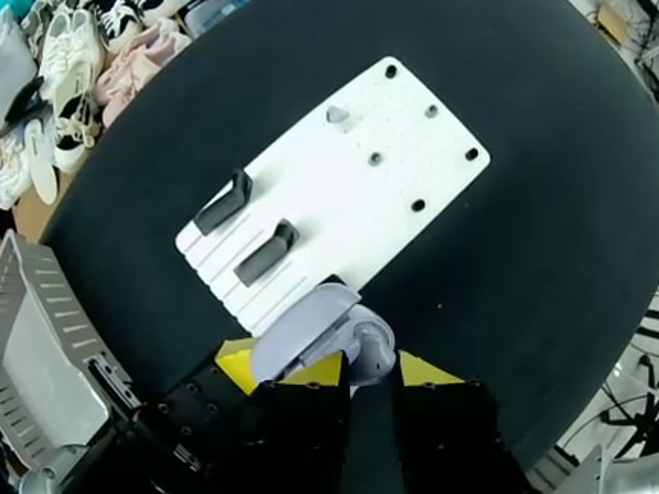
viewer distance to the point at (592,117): 11.8 inches
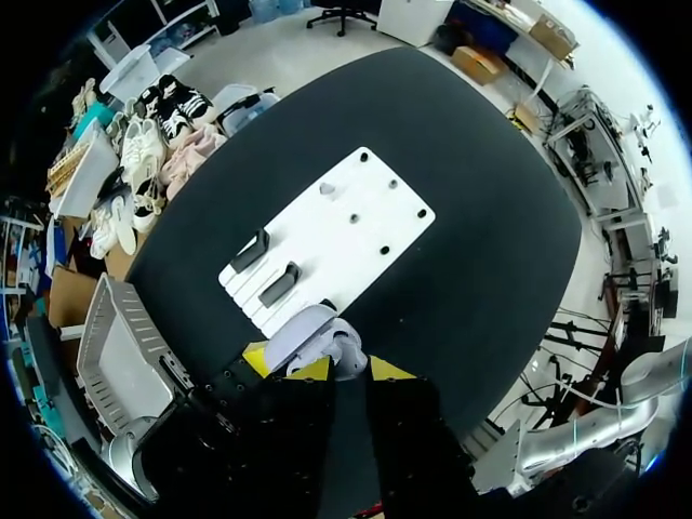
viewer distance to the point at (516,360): 13.0 inches
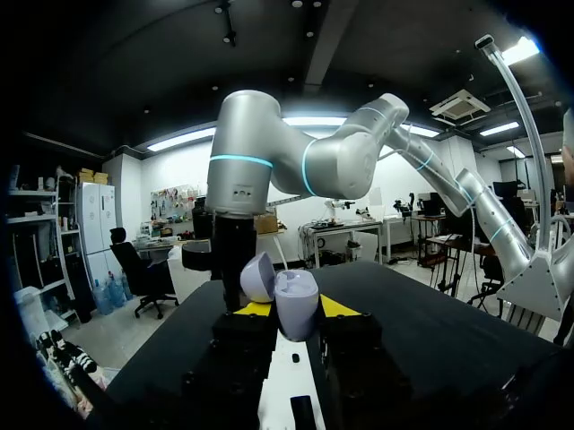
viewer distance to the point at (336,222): 101.8 inches
